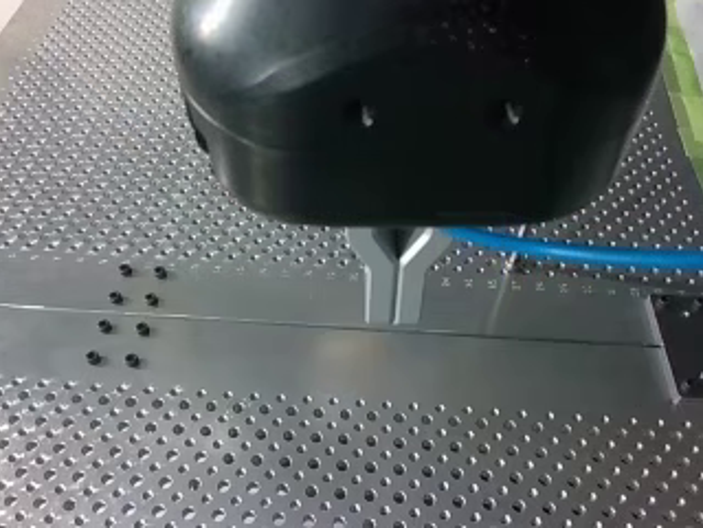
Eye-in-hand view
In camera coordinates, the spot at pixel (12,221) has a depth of 0.612 meters.
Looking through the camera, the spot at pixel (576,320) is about 0.554 meters away.
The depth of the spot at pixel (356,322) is 0.545 meters.
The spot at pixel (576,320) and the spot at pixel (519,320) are 0.047 meters apart.
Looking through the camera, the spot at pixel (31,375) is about 0.505 meters away.
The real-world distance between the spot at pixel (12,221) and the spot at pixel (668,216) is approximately 0.610 meters.
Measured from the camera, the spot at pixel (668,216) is 0.637 meters away.
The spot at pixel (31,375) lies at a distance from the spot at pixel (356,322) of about 0.254 meters.
